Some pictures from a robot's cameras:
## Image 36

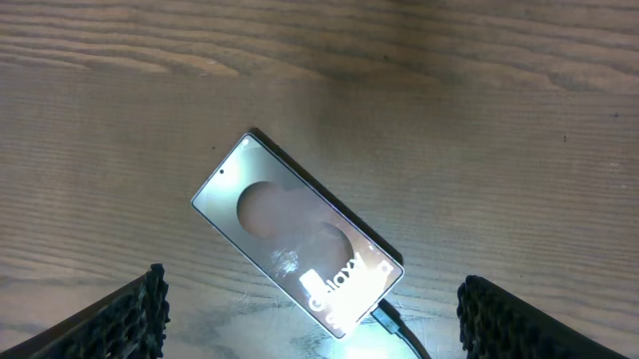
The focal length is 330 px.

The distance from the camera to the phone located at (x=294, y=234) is 25 cm.
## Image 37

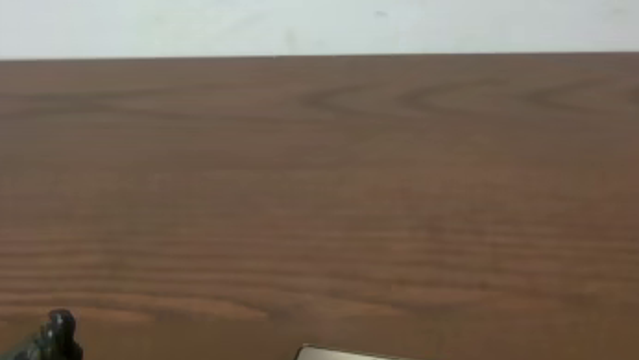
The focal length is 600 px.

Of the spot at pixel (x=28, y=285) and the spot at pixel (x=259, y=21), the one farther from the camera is the spot at pixel (x=259, y=21).
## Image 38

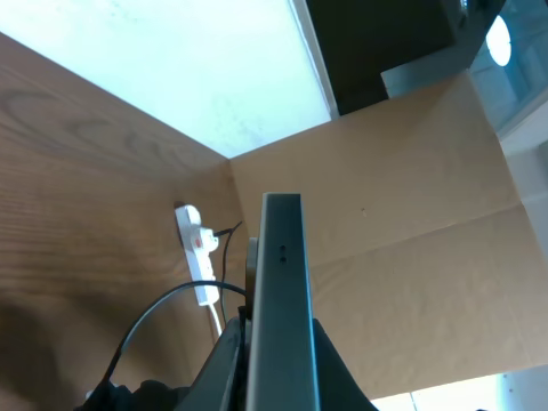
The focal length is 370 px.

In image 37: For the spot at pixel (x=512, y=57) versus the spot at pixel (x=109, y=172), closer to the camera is the spot at pixel (x=109, y=172).
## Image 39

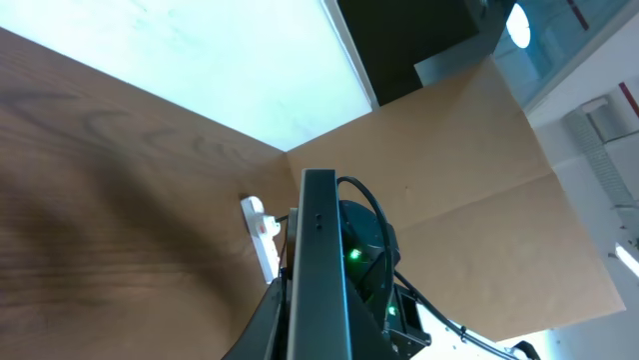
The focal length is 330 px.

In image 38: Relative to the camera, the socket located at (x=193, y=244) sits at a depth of 75 cm.
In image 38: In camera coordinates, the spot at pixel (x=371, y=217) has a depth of 105 cm.
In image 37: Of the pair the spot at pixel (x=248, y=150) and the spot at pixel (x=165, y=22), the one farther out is the spot at pixel (x=165, y=22).
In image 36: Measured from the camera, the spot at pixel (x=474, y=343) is 9 cm away.
